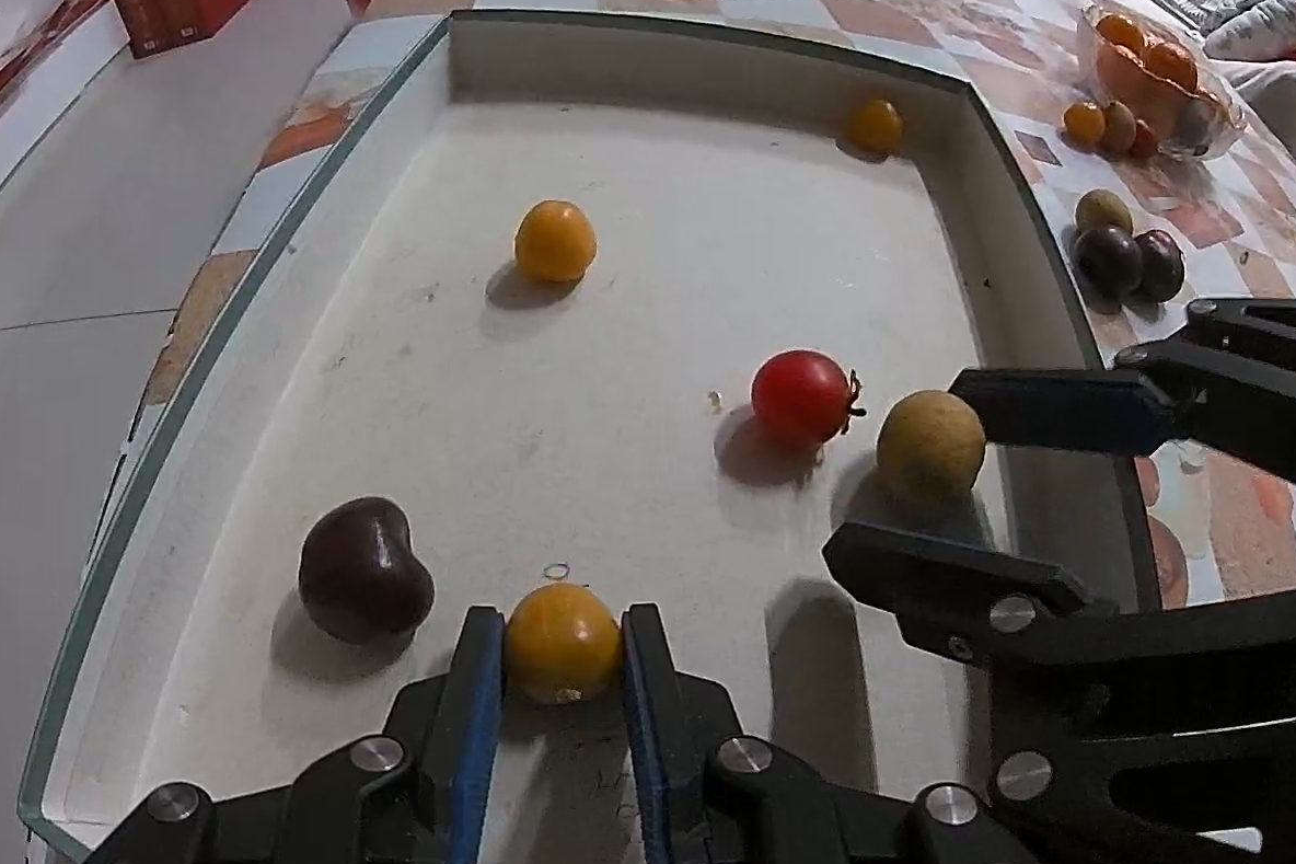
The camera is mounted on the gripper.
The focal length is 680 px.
the round orange-yellow fruit at pixel 560,641 breadth:
2cm
the shallow white rectangular tray at pixel 384,354 / the red tomato at pixel 805,399 distance:
11cm
the shallow white rectangular tray depth from viewpoint:
17cm
